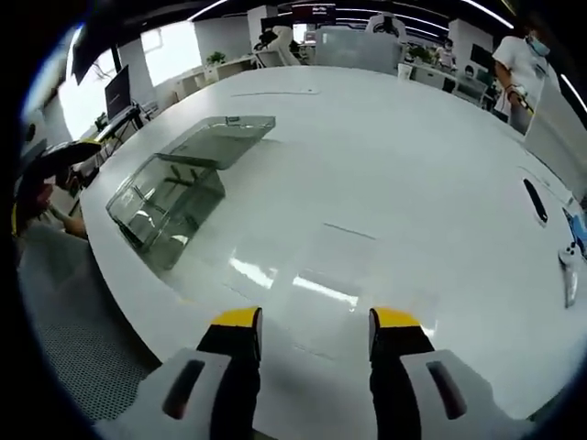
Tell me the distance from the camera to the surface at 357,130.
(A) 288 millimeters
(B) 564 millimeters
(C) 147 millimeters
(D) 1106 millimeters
(A)

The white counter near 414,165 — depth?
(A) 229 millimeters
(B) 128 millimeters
(A)

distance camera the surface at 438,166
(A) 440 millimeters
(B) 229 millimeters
(B)

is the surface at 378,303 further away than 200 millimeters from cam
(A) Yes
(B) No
(B)

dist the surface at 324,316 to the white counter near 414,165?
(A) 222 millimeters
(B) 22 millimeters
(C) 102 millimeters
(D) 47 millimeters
(A)

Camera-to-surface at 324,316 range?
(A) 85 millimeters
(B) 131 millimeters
(B)

